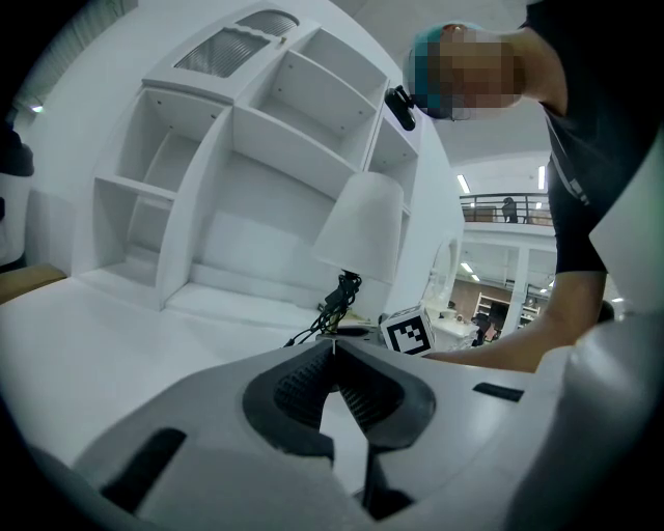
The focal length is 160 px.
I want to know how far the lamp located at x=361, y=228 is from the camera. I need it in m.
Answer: 0.221m
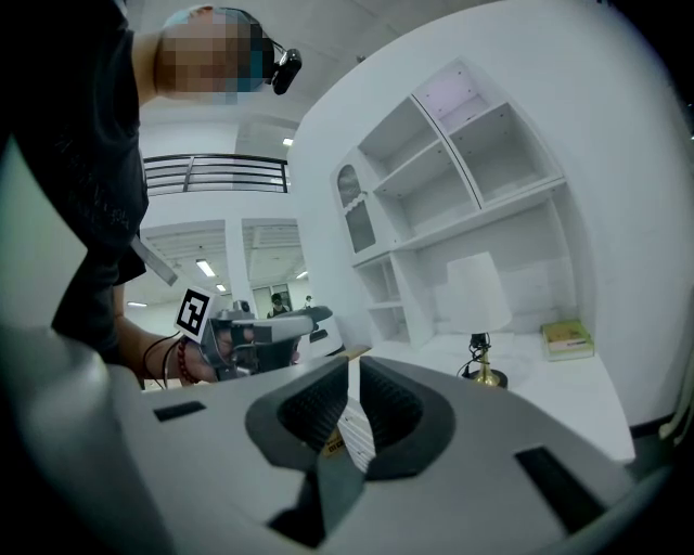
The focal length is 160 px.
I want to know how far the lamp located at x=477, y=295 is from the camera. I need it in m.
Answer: 0.303m
